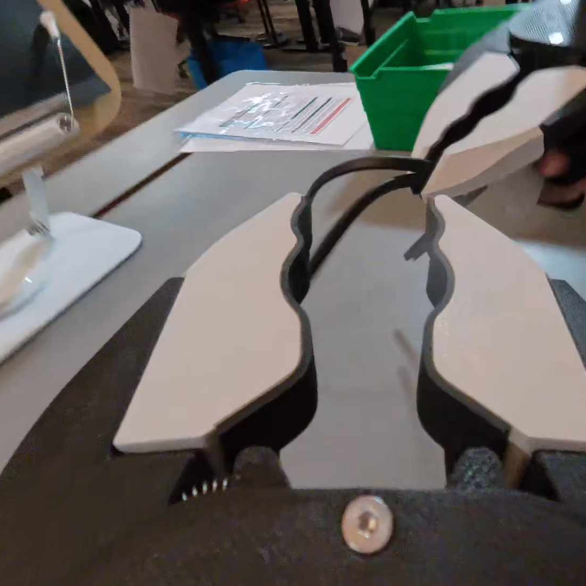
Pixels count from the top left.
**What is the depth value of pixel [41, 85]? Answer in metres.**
The depth is 0.369 metres.

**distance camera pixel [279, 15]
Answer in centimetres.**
About 428.1 centimetres.

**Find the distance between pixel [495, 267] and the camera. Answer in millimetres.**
Somewhere near 89 millimetres.

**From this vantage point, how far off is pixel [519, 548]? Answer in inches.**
That's 1.9 inches.

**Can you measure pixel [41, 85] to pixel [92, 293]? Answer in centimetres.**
Best guess: 18.2 centimetres.

